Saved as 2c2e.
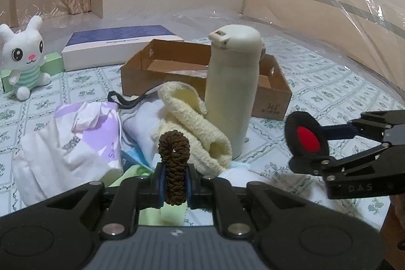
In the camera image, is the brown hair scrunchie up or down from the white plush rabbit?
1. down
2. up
1. down
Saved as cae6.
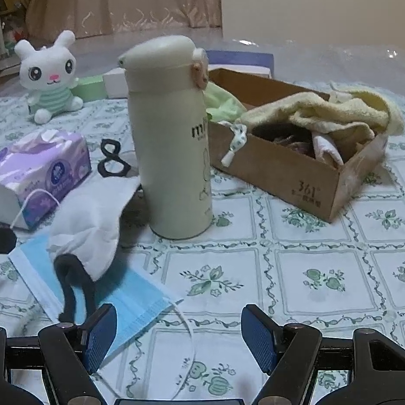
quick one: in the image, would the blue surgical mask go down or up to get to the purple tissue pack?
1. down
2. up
2. up
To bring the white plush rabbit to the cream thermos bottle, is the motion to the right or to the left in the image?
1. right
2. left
1. right
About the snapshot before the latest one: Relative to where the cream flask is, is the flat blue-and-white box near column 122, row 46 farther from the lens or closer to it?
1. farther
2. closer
1. farther
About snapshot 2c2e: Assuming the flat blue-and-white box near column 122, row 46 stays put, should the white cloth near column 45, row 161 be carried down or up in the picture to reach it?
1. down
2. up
2. up
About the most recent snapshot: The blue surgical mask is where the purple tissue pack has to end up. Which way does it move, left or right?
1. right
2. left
1. right
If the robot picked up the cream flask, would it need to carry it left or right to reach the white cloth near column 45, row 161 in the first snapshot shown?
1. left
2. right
1. left
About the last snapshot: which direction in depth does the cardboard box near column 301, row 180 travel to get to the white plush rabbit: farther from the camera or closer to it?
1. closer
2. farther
2. farther
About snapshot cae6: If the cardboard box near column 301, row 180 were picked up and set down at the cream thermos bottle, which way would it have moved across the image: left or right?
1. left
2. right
1. left
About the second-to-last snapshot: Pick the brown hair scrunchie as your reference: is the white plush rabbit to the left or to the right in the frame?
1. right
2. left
2. left
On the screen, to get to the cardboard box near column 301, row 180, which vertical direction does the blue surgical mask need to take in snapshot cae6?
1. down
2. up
2. up
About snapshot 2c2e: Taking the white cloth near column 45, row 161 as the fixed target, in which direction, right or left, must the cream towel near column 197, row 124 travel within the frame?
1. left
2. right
1. left
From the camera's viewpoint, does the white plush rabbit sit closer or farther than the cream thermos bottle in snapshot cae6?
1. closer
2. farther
2. farther
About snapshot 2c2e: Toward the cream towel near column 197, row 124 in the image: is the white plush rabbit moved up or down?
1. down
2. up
1. down
